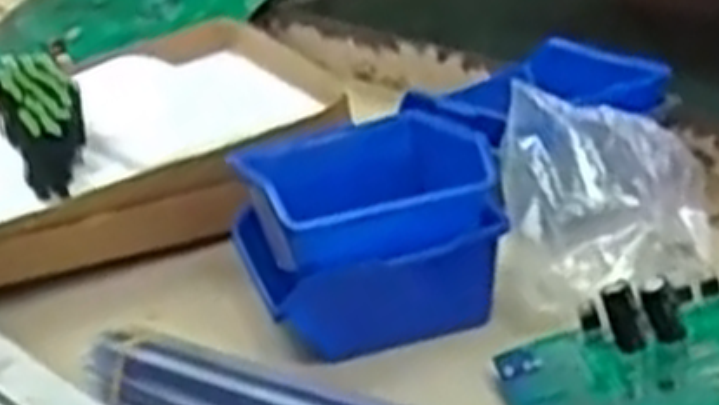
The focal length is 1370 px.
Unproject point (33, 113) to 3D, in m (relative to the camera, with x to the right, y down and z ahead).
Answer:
(-0.210, -0.057, 0.873)

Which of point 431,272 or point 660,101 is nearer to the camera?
point 431,272

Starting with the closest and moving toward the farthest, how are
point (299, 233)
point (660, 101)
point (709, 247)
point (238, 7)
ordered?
point (299, 233), point (709, 247), point (660, 101), point (238, 7)

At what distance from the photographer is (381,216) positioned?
706 mm

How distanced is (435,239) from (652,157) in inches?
6.09

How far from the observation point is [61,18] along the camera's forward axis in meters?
1.358

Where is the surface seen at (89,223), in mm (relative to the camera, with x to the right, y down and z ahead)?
(-167, 13, 841)

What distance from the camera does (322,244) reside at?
704 millimetres

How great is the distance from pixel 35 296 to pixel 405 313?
26.5cm

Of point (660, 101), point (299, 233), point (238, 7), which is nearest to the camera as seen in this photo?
point (299, 233)

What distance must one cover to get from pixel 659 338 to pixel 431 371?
0.117 m

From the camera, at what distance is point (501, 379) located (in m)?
0.709

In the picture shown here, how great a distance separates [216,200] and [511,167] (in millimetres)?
200

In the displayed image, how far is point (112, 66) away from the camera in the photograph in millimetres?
1081

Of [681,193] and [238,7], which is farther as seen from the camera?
[238,7]

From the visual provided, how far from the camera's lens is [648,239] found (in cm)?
75.8

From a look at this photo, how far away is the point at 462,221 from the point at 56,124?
29.2cm

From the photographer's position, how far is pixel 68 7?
136.4cm

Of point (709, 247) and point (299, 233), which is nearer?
point (299, 233)

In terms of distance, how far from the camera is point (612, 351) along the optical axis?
2.285 ft

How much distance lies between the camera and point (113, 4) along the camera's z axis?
52.19 inches

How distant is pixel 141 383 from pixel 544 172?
253mm

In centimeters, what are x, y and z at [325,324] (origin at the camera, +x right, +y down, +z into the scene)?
(-1.8, 6.5, 73.3)
